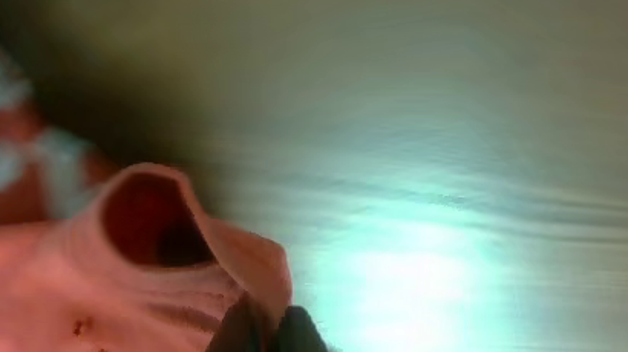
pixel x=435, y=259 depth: 10 inches.
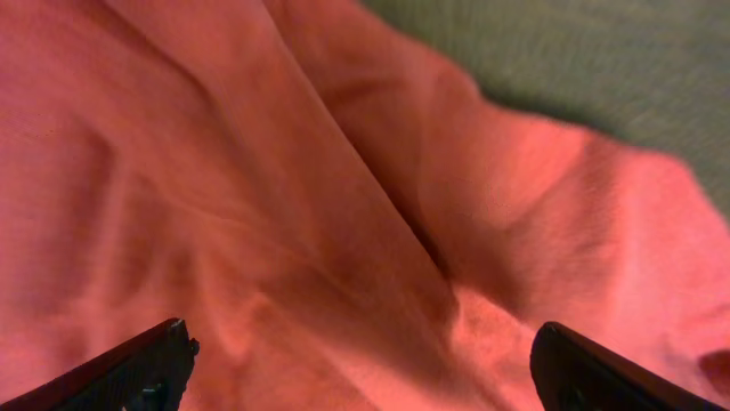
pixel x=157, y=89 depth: 5 inches.
